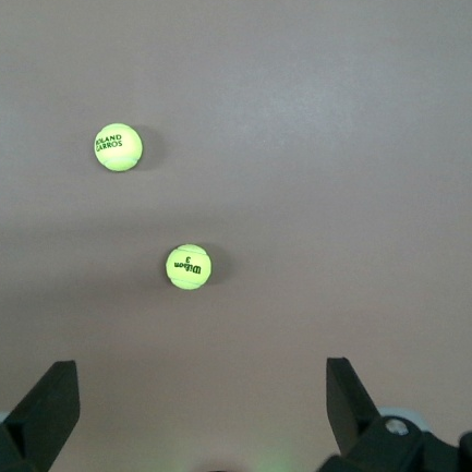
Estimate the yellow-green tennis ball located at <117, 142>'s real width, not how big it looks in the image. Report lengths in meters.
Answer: 0.066 m.
